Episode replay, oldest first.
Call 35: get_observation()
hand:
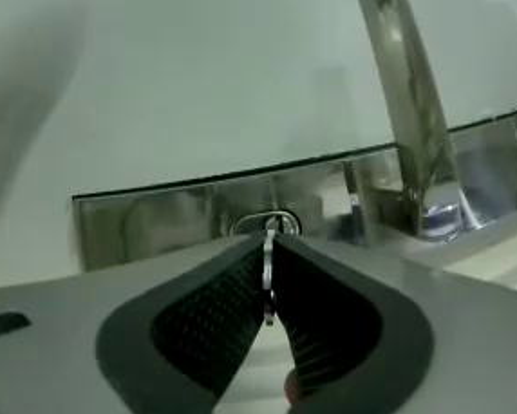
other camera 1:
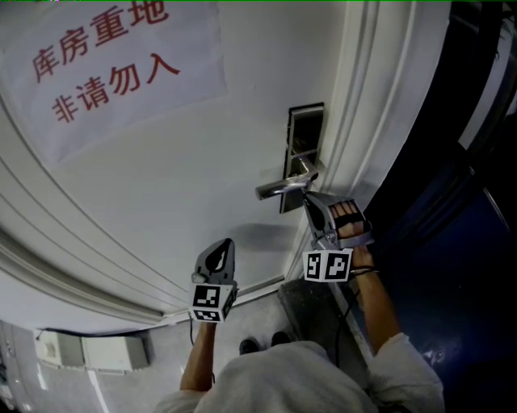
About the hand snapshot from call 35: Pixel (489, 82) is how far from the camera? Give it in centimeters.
15.5
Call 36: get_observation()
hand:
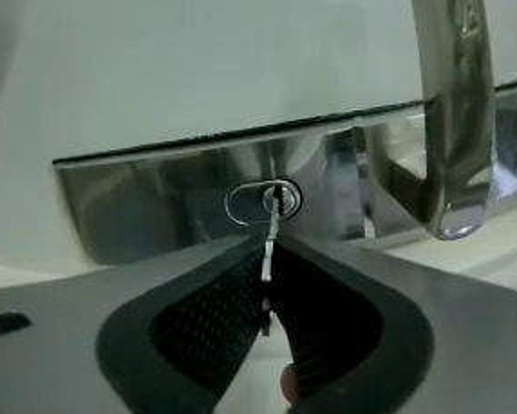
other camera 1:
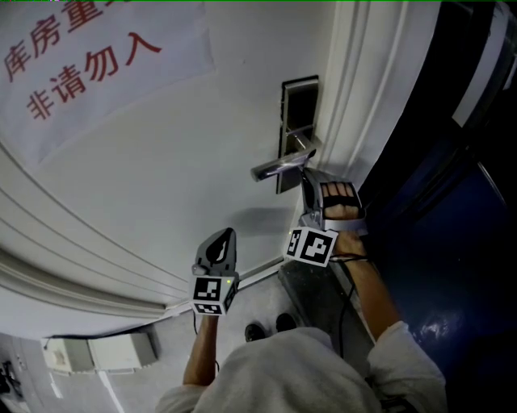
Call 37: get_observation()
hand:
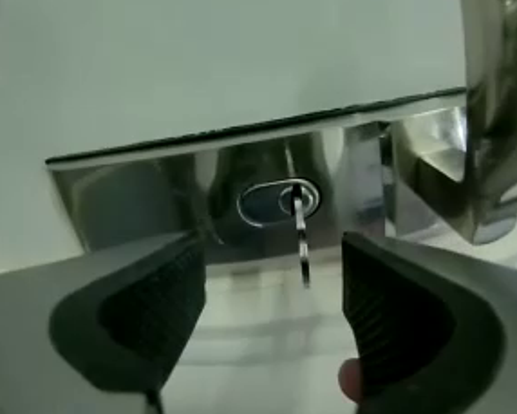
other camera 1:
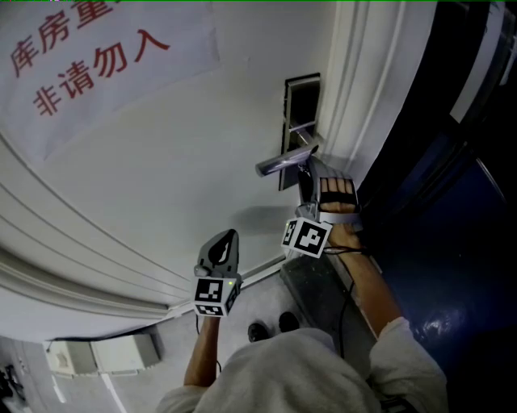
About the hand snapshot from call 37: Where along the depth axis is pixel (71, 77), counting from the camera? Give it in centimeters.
11.9
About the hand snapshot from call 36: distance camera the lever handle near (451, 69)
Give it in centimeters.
6.8
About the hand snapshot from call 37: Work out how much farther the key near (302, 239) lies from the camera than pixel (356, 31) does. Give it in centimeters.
4.6
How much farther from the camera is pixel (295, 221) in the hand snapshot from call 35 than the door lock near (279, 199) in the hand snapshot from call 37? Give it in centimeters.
2.7
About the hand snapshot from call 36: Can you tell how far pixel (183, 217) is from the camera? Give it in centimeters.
15.9
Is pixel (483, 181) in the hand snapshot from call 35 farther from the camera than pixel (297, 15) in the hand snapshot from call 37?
yes
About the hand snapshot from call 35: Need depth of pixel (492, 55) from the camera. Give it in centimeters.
15.1
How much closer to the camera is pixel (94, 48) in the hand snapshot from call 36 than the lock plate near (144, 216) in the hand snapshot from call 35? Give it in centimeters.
4.6
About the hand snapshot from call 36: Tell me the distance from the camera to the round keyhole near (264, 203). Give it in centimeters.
15.0
